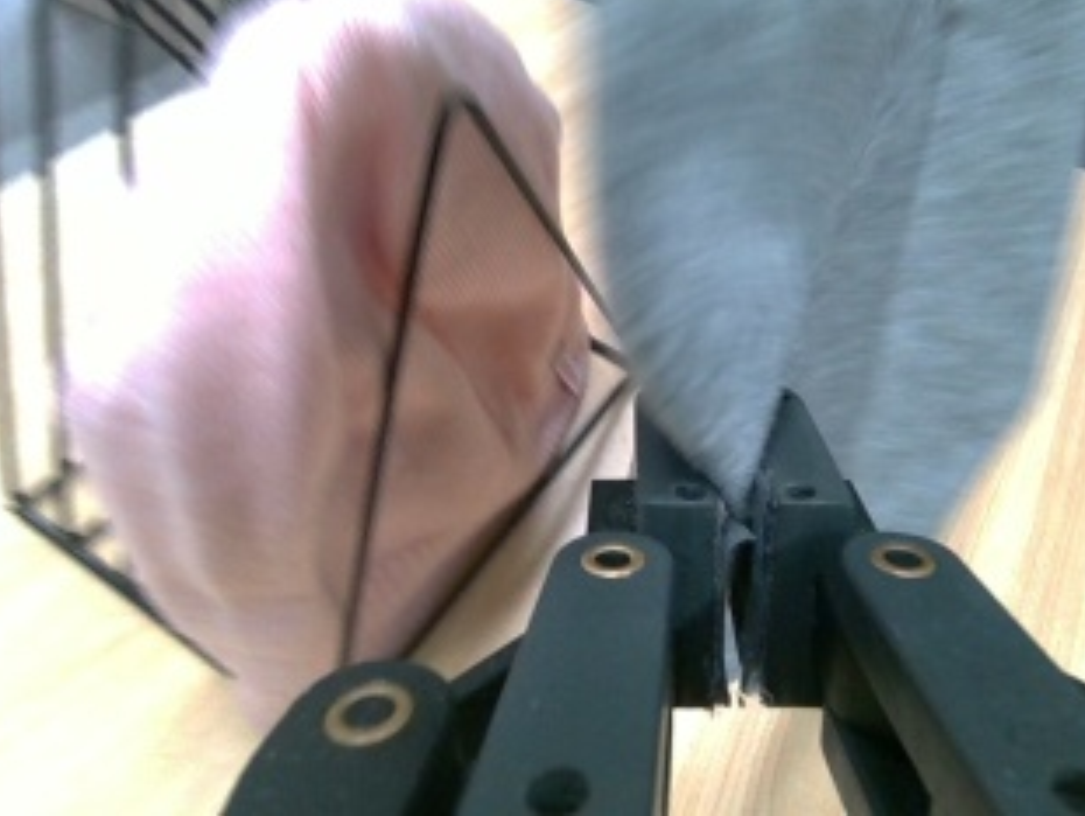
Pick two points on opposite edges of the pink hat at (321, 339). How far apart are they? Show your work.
Actual size: about 14.7 cm
Endpoints: (140, 584), (521, 69)
Size in pixels = sqrt((521 - 140)^2 + (584 - 69)^2) = 641 px
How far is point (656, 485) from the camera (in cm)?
8.5
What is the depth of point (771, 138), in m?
0.085
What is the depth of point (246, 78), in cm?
12.9
